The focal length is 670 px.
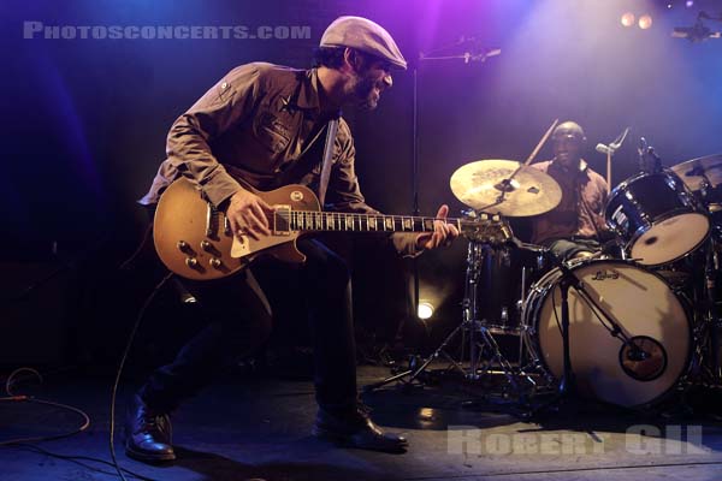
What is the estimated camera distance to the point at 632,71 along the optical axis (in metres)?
7.41

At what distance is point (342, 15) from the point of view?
6.66 metres

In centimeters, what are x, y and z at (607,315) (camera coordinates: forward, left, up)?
(440, -162, -49)

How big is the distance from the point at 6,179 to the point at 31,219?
1.43 feet

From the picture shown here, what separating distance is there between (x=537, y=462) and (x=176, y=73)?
16.4 ft

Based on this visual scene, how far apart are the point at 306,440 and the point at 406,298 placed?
343cm

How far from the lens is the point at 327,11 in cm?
665

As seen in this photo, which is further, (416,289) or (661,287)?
(416,289)

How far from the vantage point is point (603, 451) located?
3301mm

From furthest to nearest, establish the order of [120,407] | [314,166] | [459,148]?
[459,148] → [120,407] → [314,166]

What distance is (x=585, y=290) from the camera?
4406 mm

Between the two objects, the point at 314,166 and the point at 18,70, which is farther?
the point at 18,70

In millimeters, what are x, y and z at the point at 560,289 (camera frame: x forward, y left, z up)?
(4430, -1319, -323)

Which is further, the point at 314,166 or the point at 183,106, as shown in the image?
the point at 183,106

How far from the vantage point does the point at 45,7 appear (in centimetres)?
634

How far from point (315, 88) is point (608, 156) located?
4.19 m

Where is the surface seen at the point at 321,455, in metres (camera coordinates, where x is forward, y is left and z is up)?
(3.12, 0.18, -1.00)

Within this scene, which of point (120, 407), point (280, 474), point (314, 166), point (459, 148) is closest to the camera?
point (280, 474)

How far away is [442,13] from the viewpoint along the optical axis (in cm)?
702

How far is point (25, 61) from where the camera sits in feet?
20.5

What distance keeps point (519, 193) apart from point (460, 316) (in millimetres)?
2236

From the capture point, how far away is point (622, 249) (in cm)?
479

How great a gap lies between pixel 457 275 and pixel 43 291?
389 centimetres
